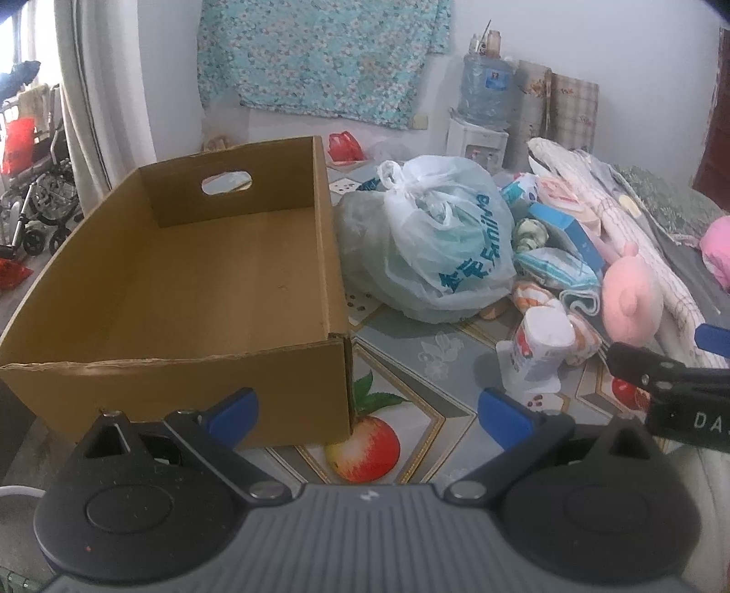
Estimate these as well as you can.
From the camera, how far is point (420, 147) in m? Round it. 1.8
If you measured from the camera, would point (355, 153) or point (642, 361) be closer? point (642, 361)
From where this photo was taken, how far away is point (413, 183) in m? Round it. 0.3
